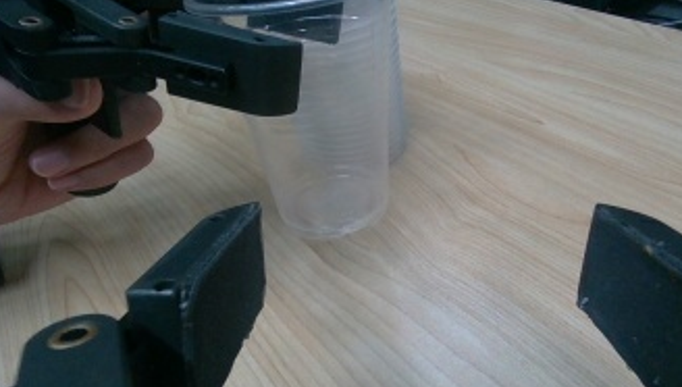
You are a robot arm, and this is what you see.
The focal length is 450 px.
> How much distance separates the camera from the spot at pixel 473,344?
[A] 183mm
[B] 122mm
[A]
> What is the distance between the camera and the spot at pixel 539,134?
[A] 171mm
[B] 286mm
[B]
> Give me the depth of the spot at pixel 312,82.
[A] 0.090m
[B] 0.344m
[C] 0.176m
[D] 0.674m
[C]
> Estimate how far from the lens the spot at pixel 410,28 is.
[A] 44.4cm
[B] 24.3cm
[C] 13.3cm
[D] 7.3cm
[A]
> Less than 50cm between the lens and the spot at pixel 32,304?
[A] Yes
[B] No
[A]
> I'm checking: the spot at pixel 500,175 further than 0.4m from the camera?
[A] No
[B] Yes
[A]
